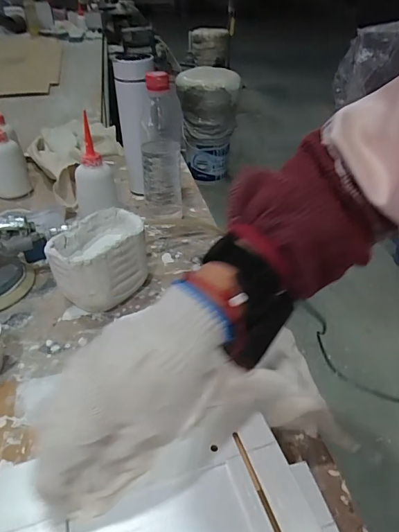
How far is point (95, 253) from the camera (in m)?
0.441
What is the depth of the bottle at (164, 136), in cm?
57.7
